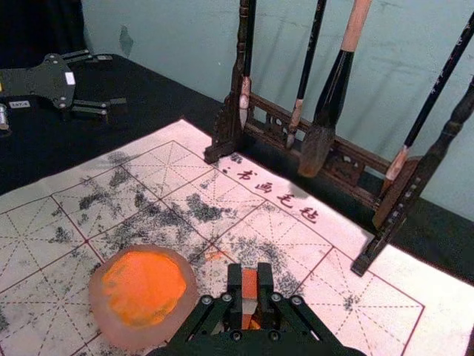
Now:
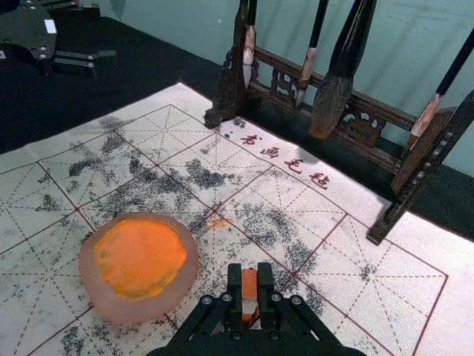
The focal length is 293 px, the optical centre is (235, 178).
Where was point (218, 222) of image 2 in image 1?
[215, 255]
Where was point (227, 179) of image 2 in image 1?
[223, 213]
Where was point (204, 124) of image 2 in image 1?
[204, 160]
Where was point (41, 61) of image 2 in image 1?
[60, 110]
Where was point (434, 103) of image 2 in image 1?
[403, 153]
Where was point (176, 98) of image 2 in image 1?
[178, 134]
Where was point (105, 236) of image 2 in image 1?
[112, 267]
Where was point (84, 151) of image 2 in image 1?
[93, 185]
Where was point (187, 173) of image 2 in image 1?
[188, 207]
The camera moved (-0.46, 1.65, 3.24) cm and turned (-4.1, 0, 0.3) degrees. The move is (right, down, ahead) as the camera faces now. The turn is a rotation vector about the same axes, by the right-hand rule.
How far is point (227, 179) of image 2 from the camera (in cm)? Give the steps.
Same point in image 1: (223, 213)
Lens distortion: small
Without the rotation = (223, 213) rotated by (4.1, 0, -0.3) degrees = (223, 192)
Shift in y = 192 - 179 = 13 px
Pixels from centre = 192 - 178 = 14 px
Depth = (focal length · move down - pixels from centre · move ahead) / shift = (293 · 1.65 - 14 · 3.24) / 13 = (483.45 - 45.36) / 13 = 438.09 / 13 = 33.7 cm
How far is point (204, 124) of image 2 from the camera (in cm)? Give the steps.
Same point in image 1: (204, 160)
Lens distortion: small
Without the rotation = (204, 160) rotated by (4.1, 0, -0.3) degrees = (204, 139)
Shift in y = 139 - 124 = 15 px
Pixels from centre = 139 - 178 = -39 px
Depth = (focal length · move down - pixels from centre · move ahead) / shift = (293 · 1.65 - (-39) · 3.24) / 15 = (483.45 - (-126.36)) / 15 = 609.81 / 15 = 40.7 cm
